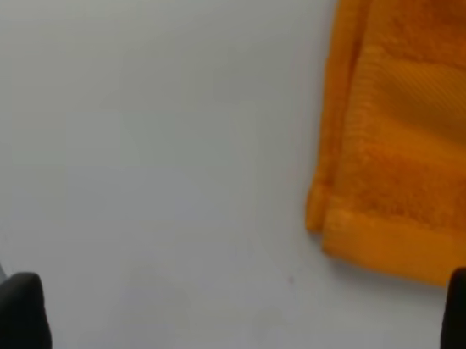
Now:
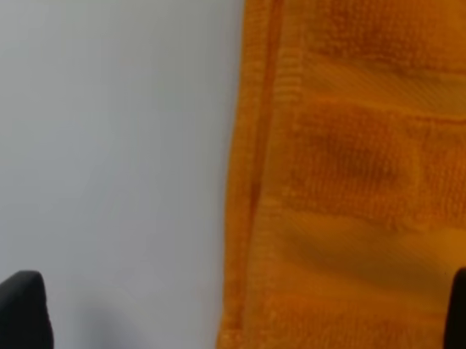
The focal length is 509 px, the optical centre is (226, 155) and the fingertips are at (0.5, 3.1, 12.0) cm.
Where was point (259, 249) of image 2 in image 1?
[357, 98]
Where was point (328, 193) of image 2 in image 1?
[425, 40]
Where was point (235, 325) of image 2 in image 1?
[325, 181]
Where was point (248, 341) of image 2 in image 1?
[340, 188]
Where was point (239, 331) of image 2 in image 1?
[329, 187]
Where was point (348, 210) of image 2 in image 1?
[442, 58]
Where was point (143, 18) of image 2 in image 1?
out of view
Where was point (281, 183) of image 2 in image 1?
[384, 30]
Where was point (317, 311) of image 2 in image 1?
[406, 161]
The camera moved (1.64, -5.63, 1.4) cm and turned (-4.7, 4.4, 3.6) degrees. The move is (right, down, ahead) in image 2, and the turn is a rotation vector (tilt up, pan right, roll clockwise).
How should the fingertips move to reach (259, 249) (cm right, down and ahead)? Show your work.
In image 1: (357, 98)
Lens distortion: small
With the camera's turn undone = (357, 98) rotated by (4.7, -4.4, -3.6) degrees = (312, 50)
Parallax in y = 50 − 249 = -199 px
Pixels from centre = 50 − 155 = -105 px
Depth = (focal length × move down − pixels from centre × move ahead) / parallax = (509 × (-5.63) − (-105) × 1.4) / (-199) = (-2865.67 − (-147)) / (-199) = -2718.67 / (-199) = 13.7 cm
Right of the camera = (x − centre x) × depth / focal length = (259 − 226) × 13.7 / 509 = 0.9 cm
Down from the camera = (y − centre y) × depth / focal length = (249 − 155) × 13.7 / 509 = 2.5 cm
Offset = (right, down, depth) − fingertips = (0.9, 2.5, 13.7) − (0.5, 3.1, 12.0) = (0.4, -0.6, 1.7) cm
Is that point where the fingertips would close? no
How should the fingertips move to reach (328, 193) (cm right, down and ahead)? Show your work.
In image 1: (425, 40)
Lens distortion: small
With the camera's turn undone = (425, 40) rotated by (4.7, -4.4, -3.6) degrees = (376, -12)
Parallax in y = -12 − 193 = -205 px
Pixels from centre = -12 − 155 = -167 px
Depth = (focal length × move down − pixels from centre × move ahead) / parallax = (509 × (-5.63) − (-167) × 1.4) / (-205) = (-2865.67 − (-233.8)) / (-205) = -2631.87 / (-205) = 12.8 cm
Right of the camera = (x − centre x) × depth / focal length = (328 − 226) × 12.8 / 509 = 2.6 cm
Down from the camera = (y − centre y) × depth / focal length = (193 − 155) × 12.8 / 509 = 1.0 cm
Offset = (right, down, depth) − fingertips = (2.6, 1.0, 12.8) − (0.5, 3.1, 12.0) = (2.1, -2.1, 0.8) cm
Is that point where the fingertips would close? no
